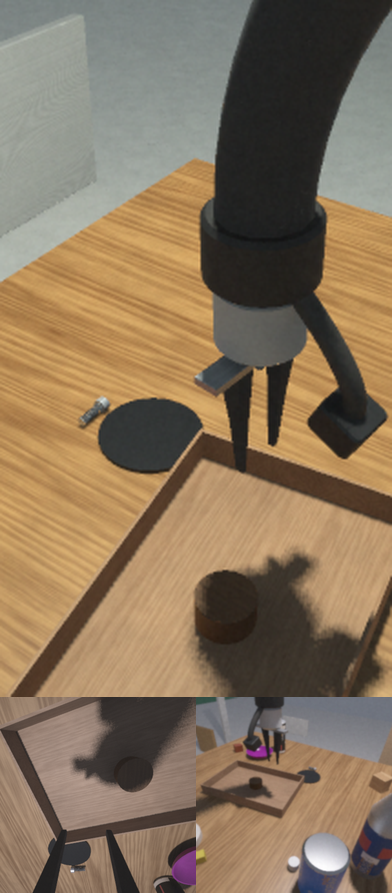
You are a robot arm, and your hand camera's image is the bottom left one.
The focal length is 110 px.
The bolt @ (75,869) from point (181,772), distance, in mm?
269 mm

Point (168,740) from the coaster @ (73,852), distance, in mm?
247 mm

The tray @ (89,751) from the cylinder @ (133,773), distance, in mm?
64 mm

